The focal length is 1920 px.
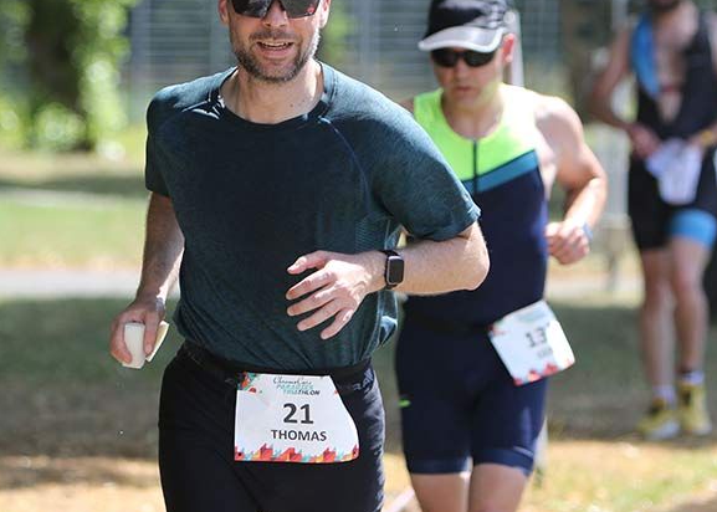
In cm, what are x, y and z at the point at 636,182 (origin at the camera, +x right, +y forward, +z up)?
(143, 986, 38)

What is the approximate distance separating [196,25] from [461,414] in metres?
32.5

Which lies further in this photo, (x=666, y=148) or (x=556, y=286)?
(x=556, y=286)

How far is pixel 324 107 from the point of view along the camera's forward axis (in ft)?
13.8

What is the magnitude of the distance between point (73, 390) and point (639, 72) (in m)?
3.63

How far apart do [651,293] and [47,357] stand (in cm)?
407

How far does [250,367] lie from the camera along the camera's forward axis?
427cm

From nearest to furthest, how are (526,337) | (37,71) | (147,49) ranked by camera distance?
(526,337) → (37,71) → (147,49)

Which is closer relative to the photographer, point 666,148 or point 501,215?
point 501,215

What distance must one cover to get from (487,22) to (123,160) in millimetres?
24106

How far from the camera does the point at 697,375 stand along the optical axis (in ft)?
32.5

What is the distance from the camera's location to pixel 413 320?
5.87 metres

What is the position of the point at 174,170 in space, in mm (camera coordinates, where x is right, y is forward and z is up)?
(-411, 4298, 190)

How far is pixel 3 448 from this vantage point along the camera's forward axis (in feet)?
30.0

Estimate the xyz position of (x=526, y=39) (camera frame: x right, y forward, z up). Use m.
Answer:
(3.69, 42.22, 4.76)

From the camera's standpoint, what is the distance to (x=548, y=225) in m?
6.02

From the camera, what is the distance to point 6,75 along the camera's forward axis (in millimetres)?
35285

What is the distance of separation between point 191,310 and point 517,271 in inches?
65.8

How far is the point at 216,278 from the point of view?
14.0 feet

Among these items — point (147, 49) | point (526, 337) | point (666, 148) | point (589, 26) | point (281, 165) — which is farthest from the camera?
point (147, 49)

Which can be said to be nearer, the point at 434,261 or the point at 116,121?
the point at 434,261

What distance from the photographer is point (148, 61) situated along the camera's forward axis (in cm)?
3803

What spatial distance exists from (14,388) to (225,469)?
680 centimetres
